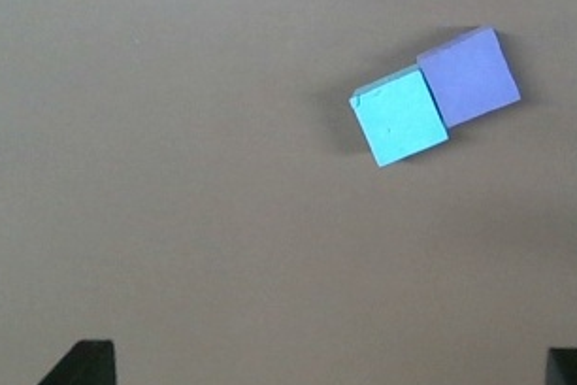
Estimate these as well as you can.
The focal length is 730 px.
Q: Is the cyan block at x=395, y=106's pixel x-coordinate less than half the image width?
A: no
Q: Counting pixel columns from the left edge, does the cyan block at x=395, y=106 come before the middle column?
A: no
